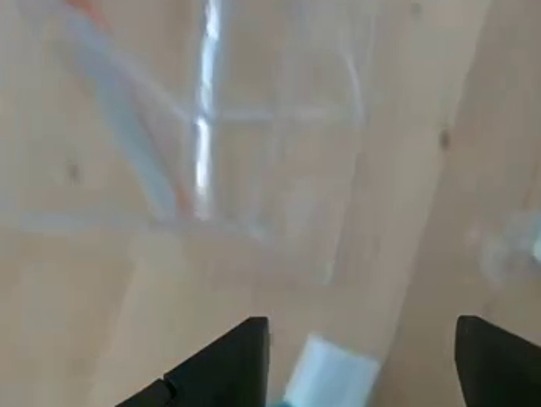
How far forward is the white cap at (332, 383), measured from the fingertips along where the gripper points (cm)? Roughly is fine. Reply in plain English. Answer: The forward offset of the white cap at (332, 383) from the gripper's fingertips along the tool axis is 3 centimeters.
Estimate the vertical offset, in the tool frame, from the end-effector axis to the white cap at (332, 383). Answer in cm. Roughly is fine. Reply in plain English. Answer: The up/down move of the end effector in its own frame that lines it up with the white cap at (332, 383) is 4 centimeters down.
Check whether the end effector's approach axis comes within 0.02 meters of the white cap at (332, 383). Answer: No.
